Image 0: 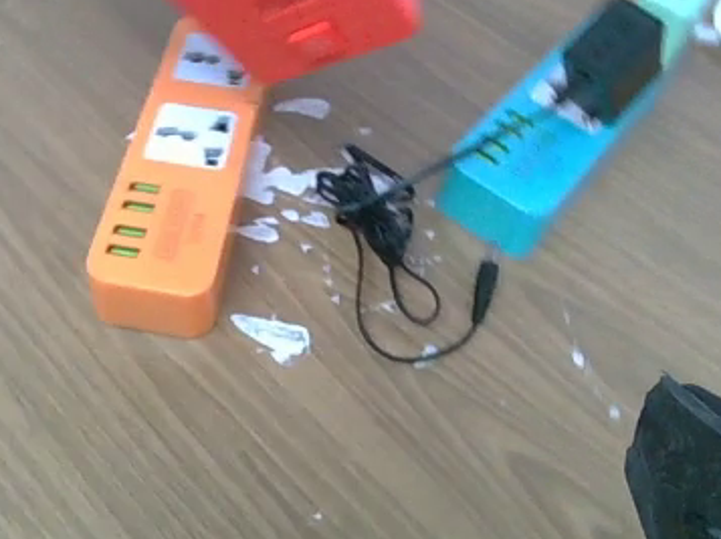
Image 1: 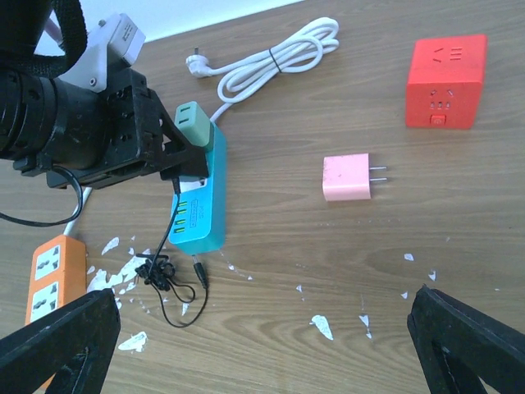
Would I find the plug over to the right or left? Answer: Right.
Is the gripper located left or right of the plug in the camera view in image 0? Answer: Left.
